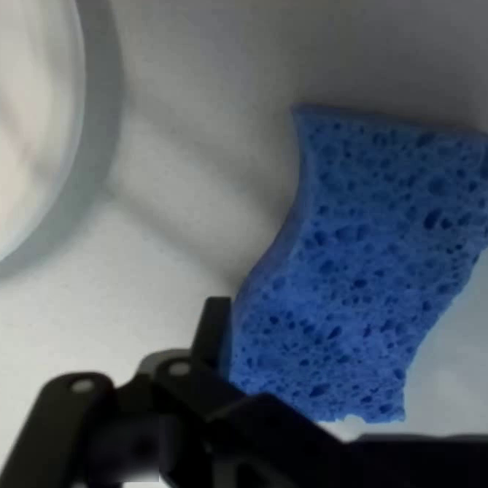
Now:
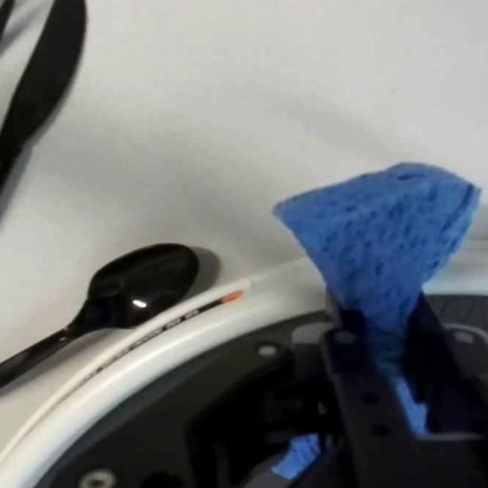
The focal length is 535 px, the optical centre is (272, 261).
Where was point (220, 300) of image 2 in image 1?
out of view
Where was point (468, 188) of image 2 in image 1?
moved
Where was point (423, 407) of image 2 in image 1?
on the gripper
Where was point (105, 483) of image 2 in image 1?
on the gripper
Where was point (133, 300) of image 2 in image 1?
out of view
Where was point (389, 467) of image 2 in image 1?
on the gripper
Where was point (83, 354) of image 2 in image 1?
out of view
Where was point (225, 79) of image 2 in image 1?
out of view
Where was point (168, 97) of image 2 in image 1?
out of view
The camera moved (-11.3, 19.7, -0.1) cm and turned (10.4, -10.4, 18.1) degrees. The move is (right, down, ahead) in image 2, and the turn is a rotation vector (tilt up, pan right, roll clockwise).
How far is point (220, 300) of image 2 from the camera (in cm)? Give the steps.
Same point in image 1: out of view, so can't triangulate
Estimated depth ~ 20.4 cm
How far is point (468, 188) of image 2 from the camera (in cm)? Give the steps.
Same point in image 1: it moved, so can't triangulate
Estimated depth ~ 14.2 cm
